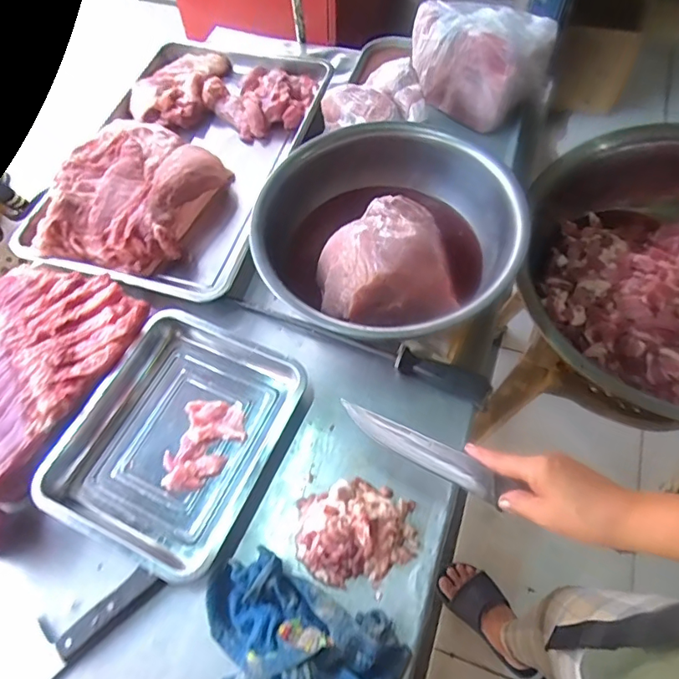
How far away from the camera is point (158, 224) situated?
0.779 metres

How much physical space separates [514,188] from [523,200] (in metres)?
0.024

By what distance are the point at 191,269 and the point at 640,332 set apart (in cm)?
77.2

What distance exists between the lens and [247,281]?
79.3 centimetres

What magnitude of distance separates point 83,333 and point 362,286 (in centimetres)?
40.5

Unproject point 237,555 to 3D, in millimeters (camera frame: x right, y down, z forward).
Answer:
(-127, 269, 625)

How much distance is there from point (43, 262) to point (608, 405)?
3.281 feet

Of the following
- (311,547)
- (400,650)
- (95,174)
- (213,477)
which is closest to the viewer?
(400,650)

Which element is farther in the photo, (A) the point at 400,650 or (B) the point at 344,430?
(B) the point at 344,430

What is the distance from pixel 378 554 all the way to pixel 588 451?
0.895 metres

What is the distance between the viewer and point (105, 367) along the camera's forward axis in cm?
69.3

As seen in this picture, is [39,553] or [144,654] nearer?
[144,654]

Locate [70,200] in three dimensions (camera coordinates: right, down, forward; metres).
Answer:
(-0.436, -0.226, 0.815)

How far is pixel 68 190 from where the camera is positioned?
83.3 cm

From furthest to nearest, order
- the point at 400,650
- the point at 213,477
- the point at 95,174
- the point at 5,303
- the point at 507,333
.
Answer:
the point at 507,333, the point at 95,174, the point at 5,303, the point at 213,477, the point at 400,650

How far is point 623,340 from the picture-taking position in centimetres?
87.6

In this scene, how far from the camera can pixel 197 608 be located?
587 mm

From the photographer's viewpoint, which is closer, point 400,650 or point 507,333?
point 400,650

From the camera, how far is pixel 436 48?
0.890m

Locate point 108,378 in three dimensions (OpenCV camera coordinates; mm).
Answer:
(-328, 55, 713)

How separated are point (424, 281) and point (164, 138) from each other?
1.853 ft

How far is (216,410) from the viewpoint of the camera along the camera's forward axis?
2.273ft

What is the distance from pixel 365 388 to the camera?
2.333 feet
